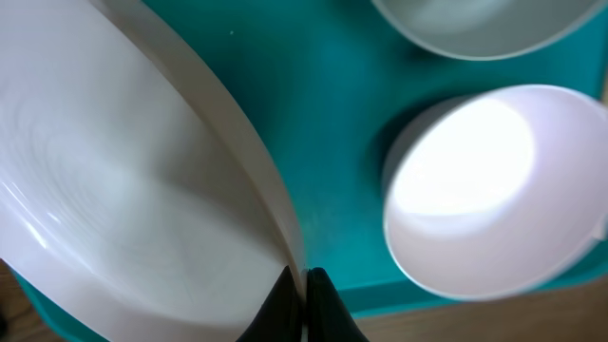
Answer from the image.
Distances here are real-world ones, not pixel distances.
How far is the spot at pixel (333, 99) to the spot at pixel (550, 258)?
Looks like 16.1 cm.
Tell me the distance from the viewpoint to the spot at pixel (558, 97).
It's about 16.4 cm away.
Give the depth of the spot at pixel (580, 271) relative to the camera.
I'd say 22.3 cm.
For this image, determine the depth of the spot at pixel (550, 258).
Its depth is about 18.3 cm.
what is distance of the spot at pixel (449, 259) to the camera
Looks like 20.0 cm.
